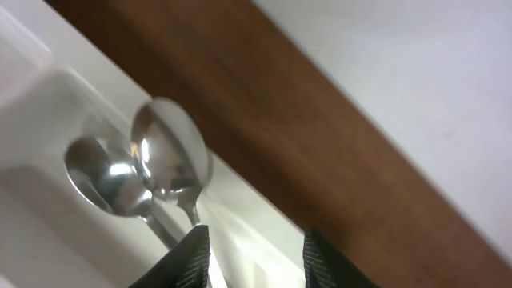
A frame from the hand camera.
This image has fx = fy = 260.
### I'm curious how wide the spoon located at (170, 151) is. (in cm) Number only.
4.2

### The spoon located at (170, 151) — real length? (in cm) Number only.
6.7

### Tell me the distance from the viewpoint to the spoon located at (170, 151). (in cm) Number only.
15.7

